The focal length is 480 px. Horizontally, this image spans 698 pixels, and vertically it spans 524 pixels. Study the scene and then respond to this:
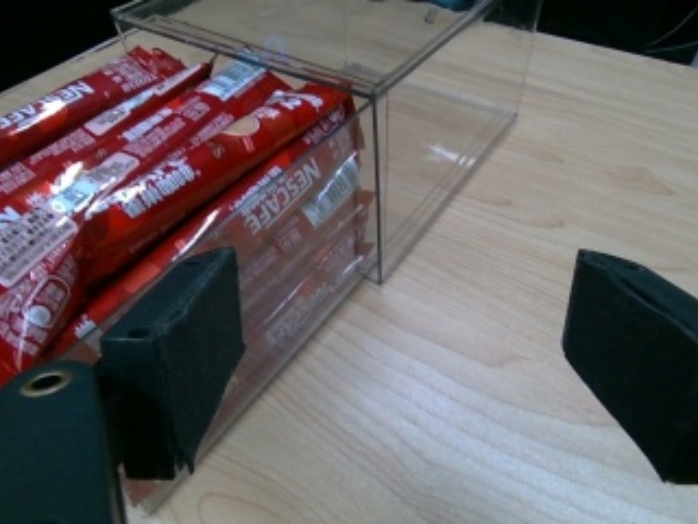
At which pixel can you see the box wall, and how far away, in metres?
(437, 121), 0.225 metres

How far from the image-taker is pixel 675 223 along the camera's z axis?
0.875ft

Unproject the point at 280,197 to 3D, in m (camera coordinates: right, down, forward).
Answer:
(-0.024, -0.022, 0.166)

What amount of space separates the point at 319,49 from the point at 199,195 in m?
0.261

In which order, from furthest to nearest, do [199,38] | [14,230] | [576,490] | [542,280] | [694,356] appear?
[542,280] → [199,38] → [576,490] → [14,230] → [694,356]

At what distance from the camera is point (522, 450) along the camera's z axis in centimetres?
19.0

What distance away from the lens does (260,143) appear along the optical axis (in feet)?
0.524

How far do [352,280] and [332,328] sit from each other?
0.084ft

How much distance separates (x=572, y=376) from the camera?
0.687 ft

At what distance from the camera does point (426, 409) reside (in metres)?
0.204

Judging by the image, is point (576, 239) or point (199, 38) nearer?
point (199, 38)

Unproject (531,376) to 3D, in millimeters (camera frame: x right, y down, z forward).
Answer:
(82, 52, 211)

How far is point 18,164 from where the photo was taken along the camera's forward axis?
0.594 feet

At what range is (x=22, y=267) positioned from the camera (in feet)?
0.437

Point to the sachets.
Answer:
(121, 186)

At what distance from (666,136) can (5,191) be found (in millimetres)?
380

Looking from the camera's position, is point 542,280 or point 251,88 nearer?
point 251,88

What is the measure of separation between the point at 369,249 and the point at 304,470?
0.104m

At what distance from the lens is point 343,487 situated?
186mm
